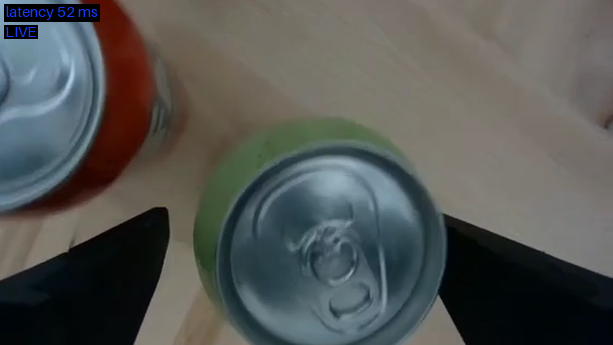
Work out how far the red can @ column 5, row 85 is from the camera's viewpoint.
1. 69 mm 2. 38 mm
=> 1.
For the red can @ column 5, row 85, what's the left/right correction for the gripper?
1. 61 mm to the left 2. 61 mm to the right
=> 1.
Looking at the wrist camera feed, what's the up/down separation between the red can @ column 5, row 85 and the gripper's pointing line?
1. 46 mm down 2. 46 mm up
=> 2.
